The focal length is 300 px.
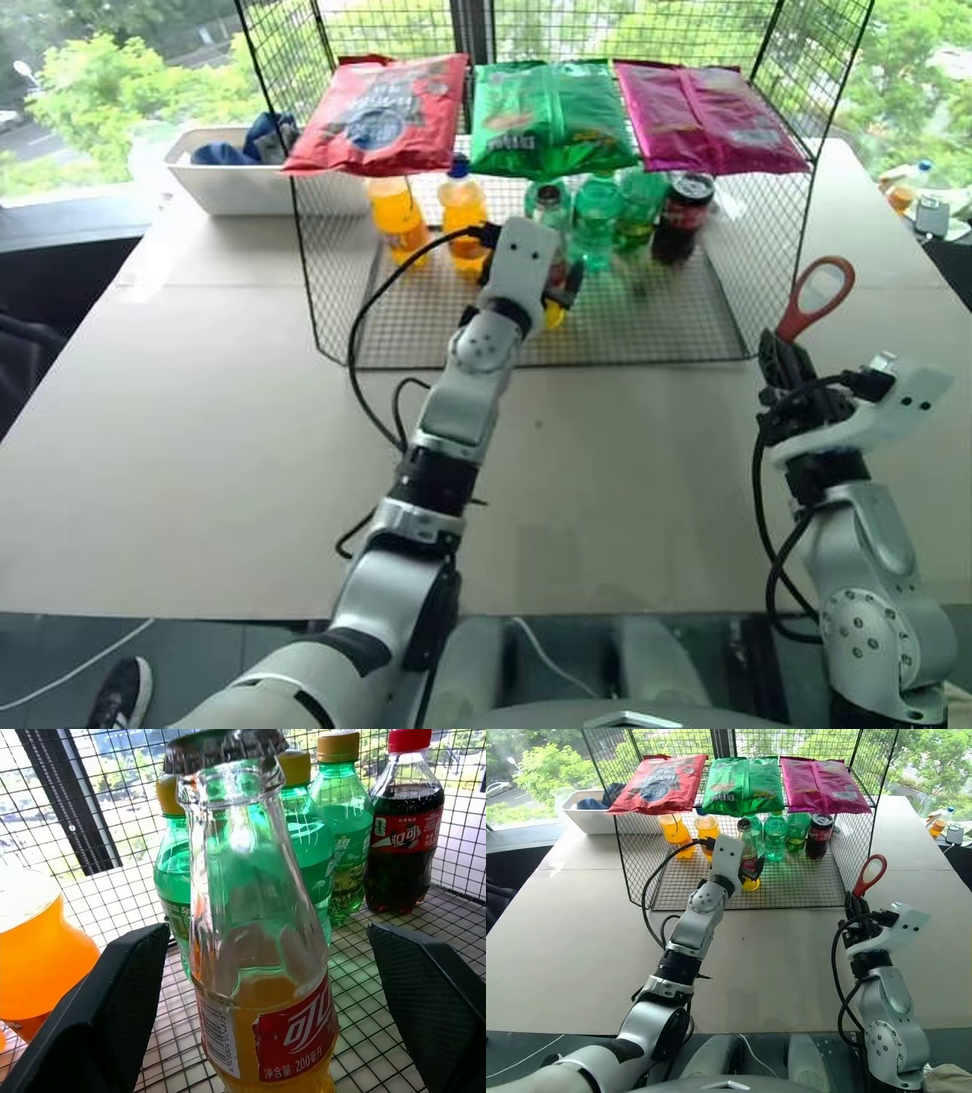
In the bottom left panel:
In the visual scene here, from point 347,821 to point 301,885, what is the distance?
15.1cm

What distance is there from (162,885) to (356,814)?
15.1 centimetres

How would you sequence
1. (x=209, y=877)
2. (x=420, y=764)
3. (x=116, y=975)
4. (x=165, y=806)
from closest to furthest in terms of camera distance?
(x=116, y=975), (x=209, y=877), (x=165, y=806), (x=420, y=764)

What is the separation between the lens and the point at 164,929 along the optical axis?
10.1 centimetres

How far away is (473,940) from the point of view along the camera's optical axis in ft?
0.817

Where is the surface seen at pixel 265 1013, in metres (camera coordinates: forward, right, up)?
(0.095, 0.007, -0.032)

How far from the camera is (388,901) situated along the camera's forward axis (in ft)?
0.921

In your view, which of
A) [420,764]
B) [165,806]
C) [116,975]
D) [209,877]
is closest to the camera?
[116,975]

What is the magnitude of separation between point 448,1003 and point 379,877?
0.229m

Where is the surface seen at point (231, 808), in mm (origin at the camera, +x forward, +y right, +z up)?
(82, -3, 29)

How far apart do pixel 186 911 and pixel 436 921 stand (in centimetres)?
23.5

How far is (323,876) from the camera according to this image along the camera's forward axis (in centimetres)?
19.3

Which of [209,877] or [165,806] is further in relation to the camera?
[165,806]

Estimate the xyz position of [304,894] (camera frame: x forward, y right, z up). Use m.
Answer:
(0.098, 0.019, 0.006)

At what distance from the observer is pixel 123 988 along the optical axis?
0.216 feet

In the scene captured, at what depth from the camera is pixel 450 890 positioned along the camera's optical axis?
312 millimetres

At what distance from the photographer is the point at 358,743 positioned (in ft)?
0.698

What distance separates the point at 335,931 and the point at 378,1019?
9.9 centimetres

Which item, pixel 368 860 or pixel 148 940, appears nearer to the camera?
pixel 148 940

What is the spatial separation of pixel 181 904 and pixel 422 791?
20.4 cm

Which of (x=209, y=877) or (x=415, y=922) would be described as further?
(x=415, y=922)

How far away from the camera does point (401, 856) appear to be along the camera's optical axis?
252 mm

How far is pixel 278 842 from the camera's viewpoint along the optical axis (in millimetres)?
90
